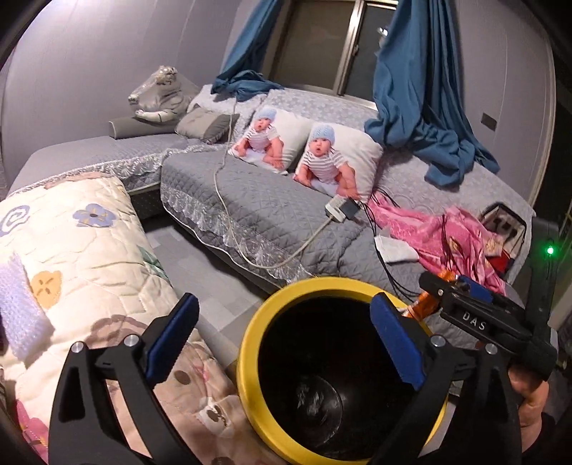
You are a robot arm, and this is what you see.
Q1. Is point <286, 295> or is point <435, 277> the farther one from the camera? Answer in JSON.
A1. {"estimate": "point <286, 295>"}

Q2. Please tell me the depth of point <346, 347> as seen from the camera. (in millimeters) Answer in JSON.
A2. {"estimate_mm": 339}

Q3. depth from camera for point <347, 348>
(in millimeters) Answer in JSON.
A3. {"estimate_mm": 338}

